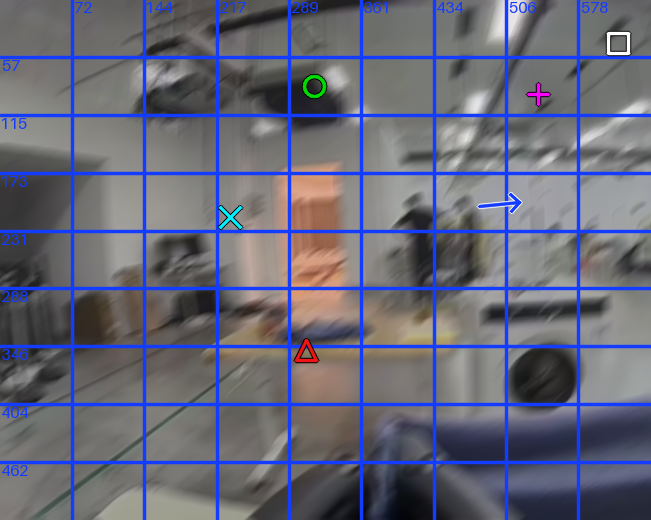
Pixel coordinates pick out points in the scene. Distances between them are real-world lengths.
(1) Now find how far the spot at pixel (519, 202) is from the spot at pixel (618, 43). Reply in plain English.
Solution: Somewhere around 14.6 feet.
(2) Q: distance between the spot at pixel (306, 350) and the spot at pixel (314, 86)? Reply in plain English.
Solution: Approximately 15.2 feet.
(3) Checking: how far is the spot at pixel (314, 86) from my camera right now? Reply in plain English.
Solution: Roughly 17.0 feet.
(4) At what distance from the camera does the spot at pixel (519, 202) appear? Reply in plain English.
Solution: Approximately 22.9 feet.
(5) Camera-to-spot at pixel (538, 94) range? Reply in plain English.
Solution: That's 24.5 feet.
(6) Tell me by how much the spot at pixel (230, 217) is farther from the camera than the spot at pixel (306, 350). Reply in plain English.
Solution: 15.9 feet farther.
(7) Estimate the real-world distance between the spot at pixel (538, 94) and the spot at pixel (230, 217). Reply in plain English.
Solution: approx 23.6 feet
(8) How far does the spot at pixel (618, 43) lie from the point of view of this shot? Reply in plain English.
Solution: Estimated at 19.0 feet.
